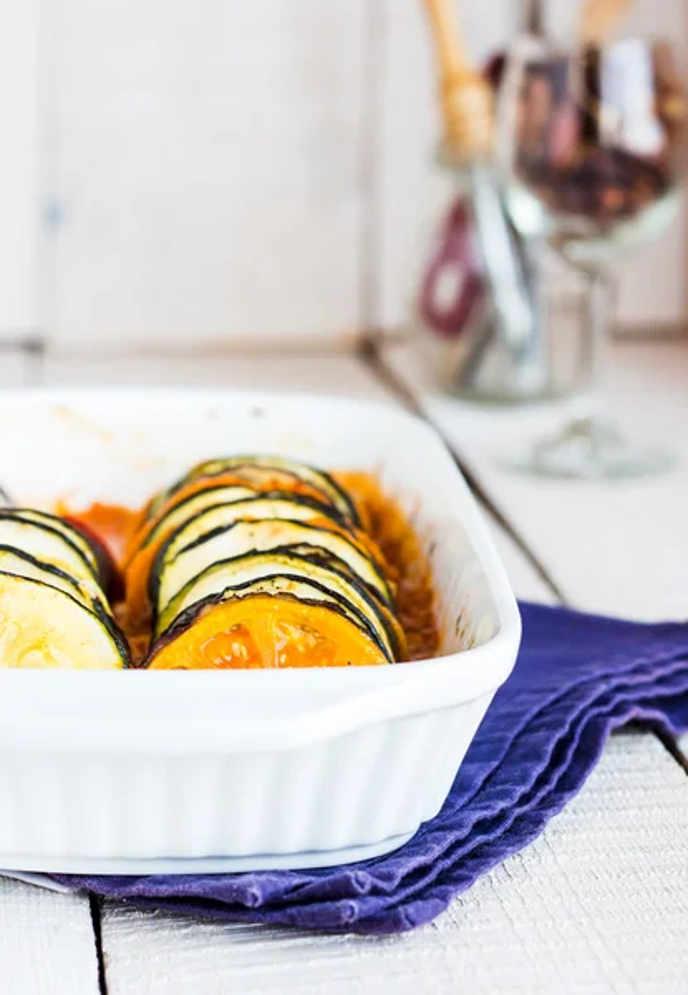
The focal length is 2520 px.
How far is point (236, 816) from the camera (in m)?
0.56
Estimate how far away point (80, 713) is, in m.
0.54
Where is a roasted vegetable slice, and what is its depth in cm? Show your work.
Pixel: (297, 586)
Edge pixels: (198, 576), (393, 616)
Span in the image = sqrt((393 - 198)**2 + (616 - 576)**2) = 199 px
True span ~ 5.0 cm
Distance = focal length * true span / span in the image = 2520 * 5.0 / 199 = 63.3 cm
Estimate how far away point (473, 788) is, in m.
0.63
